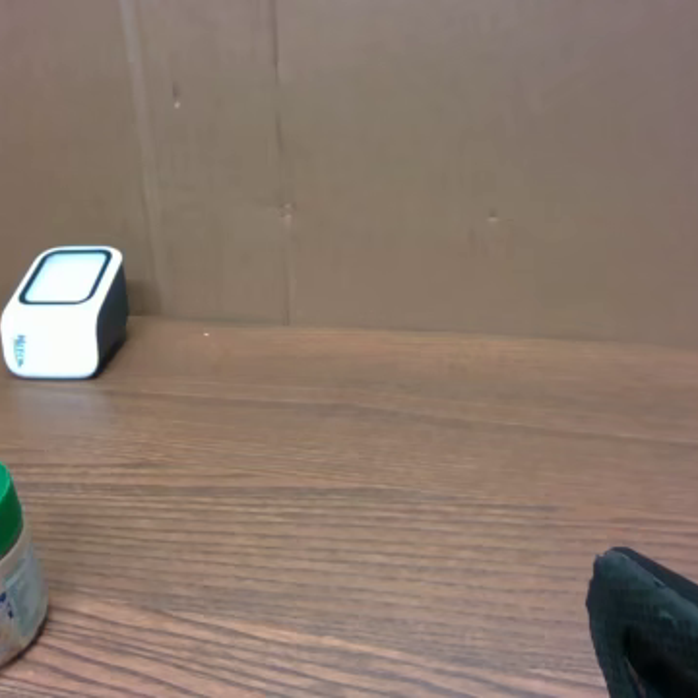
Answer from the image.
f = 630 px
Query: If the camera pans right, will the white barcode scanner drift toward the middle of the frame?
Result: No.
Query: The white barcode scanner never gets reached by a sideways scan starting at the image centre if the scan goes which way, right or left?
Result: Right.
